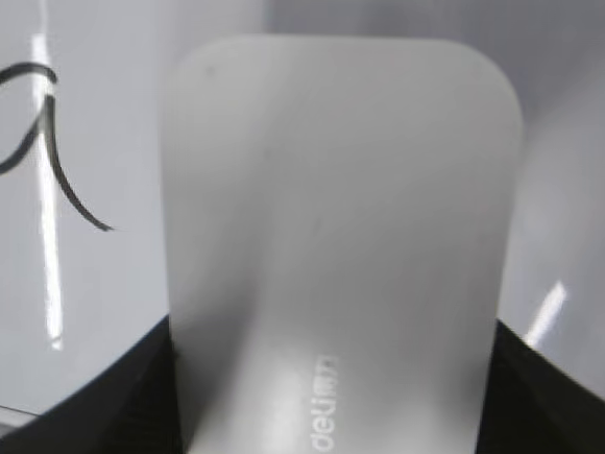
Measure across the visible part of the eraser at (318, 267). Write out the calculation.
Physical size ≈ 6.3 cm
Opposite edges: (167, 267), (502, 267)
Size in the image = 502 - 167 = 335 px
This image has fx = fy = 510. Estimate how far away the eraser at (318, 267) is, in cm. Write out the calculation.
Distance = focal length * physical size / size in the image = 510 * 6.3 / 335 = 9.6 cm
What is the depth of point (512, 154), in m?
0.088
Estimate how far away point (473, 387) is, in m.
0.102
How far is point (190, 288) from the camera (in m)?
0.098
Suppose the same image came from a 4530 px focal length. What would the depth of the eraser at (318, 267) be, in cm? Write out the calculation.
Distance = focal length * physical size / size in the image = 4530 * 6.3 / 335 = 85.2 cm
